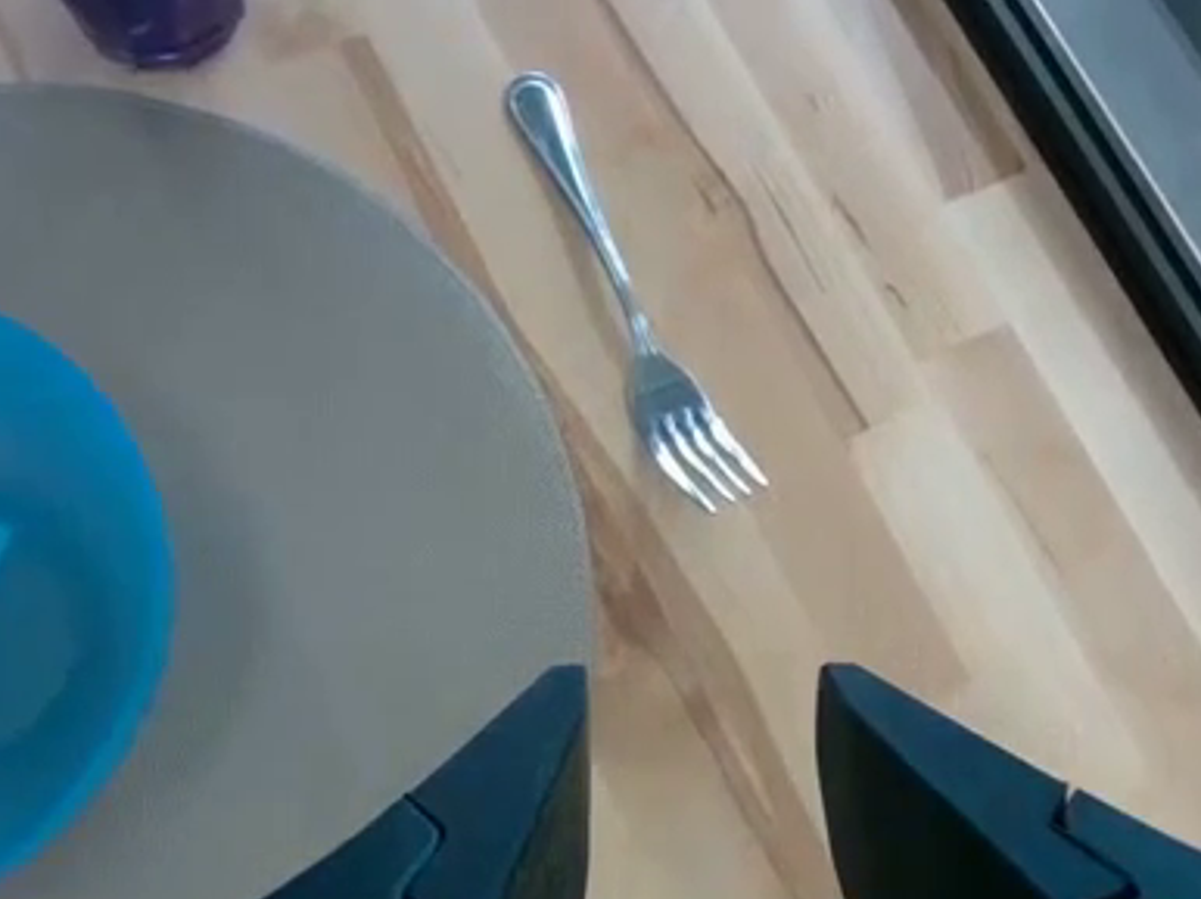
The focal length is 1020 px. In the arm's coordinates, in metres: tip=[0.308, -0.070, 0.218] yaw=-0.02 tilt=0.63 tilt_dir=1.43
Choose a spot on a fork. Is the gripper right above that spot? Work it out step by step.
Fork: at (701, 455)
Spot straight below the gripper: (598, 784)
Gap right in the picture ~ 0.036 m
Gap up in the picture ~ 0.114 m
Picture right, in the arm's axes = (cos(yaw), sin(yaw)) = (cos(-0.02), sin(-0.02)) = (1.000, -0.020)
Picture up, in the arm's axes = (-sin(yaw), cos(yaw)) = (0.020, 1.000)
Move = gap right * picture right + gap up * picture up = 0.036 * (1.000, -0.020) + 0.114 * (0.020, 1.000) = (0.038, 0.113) m
New position = tip + move = (0.308, -0.070) + (0.038, 0.113) = (0.346, 0.043) m
Distance to move = sqrt(0.038**2 + 0.113**2) = 0.119 m
Lined up (within 0.02 m)? 0.119 >= 0.02, so no
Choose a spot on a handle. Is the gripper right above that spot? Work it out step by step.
Handle: at (533, 97)
Spot straight below the gripper: (598, 784)
Gap right in the picture ~ -0.027 m
Gap up in the picture ~ 0.255 m
Picture right, in the arm's axes = (cos(yaw), sin(yaw)) = (cos(-0.02), sin(-0.02)) = (1.000, -0.020)
Picture up, in the arm's axes = (-sin(yaw), cos(yaw)) = (0.020, 1.000)
Move = gap right * picture right + gap up * picture up = -0.027 * (1.000, -0.020) + 0.255 * (0.020, 1.000) = (-0.022, 0.256) m
New position = tip + move = (0.308, -0.070) + (-0.022, 0.256) = (0.286, 0.186) m
Distance to move = sqrt((-0.022)**2 + 0.256**2) = 0.257 m
Lined up (within 0.02 m)? 0.257 >= 0.02, so no
